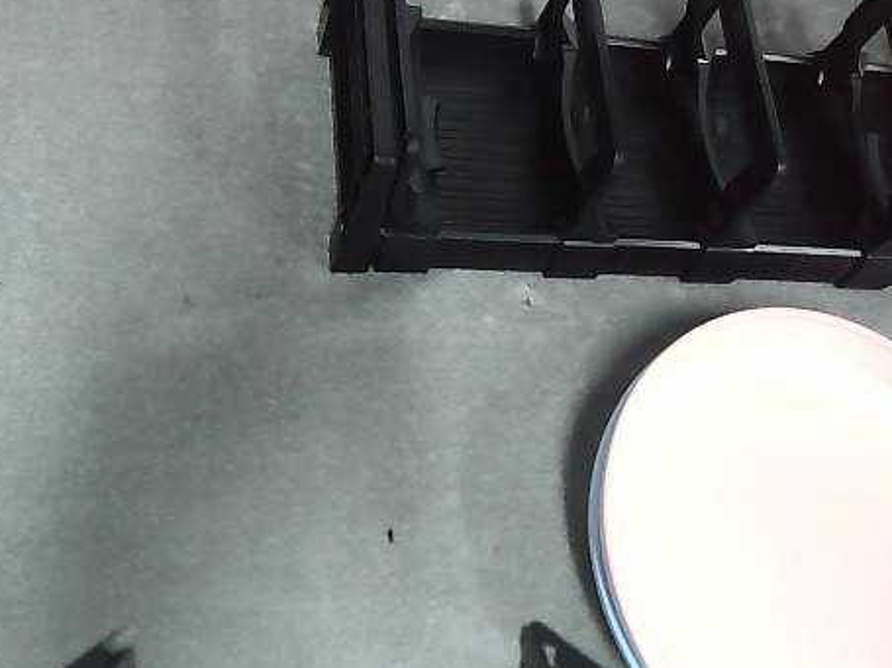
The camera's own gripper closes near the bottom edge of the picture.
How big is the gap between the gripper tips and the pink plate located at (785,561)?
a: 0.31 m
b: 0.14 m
a
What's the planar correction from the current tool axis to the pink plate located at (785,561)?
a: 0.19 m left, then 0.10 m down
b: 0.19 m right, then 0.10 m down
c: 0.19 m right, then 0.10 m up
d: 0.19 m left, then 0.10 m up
b
